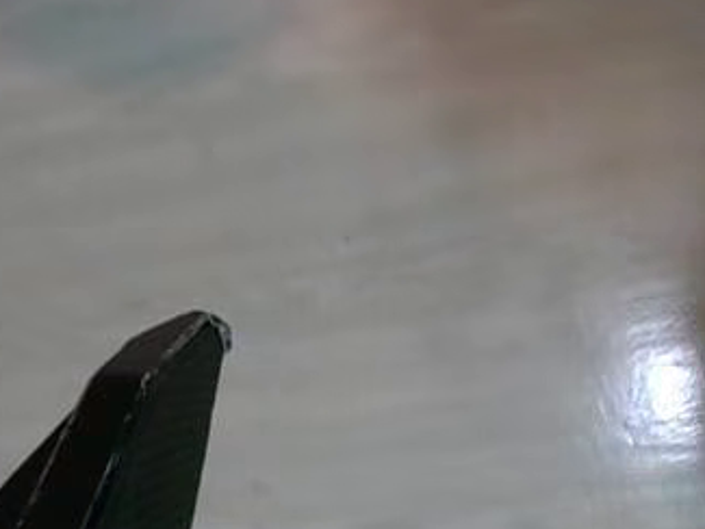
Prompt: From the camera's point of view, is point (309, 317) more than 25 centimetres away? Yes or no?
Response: yes

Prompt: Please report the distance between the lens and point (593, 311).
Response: 53.5 centimetres

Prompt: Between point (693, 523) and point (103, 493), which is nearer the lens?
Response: point (103, 493)

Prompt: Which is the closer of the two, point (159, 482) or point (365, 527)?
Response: point (159, 482)

